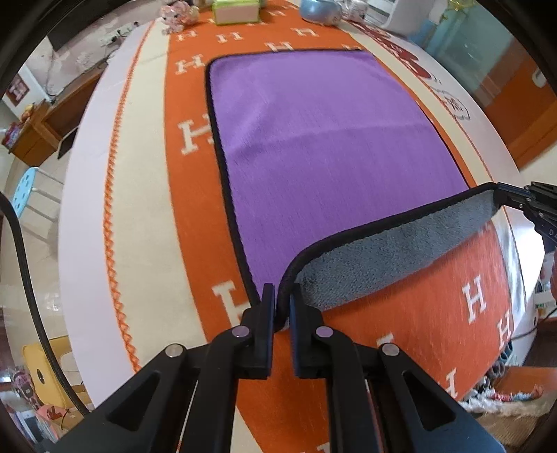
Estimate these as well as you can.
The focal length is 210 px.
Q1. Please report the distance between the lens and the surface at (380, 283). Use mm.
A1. 143 mm.

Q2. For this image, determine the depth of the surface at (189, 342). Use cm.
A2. 14.1 cm from the camera.

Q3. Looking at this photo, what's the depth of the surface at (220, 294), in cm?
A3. Maybe 15.3 cm.

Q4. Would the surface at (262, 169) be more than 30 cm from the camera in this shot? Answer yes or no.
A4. no

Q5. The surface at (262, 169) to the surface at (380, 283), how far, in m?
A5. It's about 0.132 m.

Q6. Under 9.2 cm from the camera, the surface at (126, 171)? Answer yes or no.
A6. no

